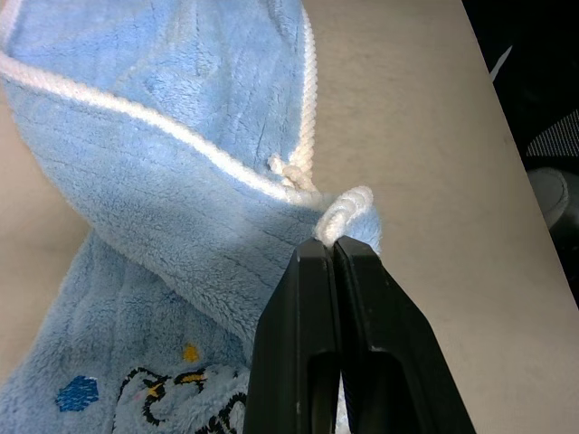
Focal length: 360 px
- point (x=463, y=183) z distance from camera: 8 inches.
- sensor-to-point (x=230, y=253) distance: 5 inches.
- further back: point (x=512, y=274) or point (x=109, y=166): Point (x=512, y=274).
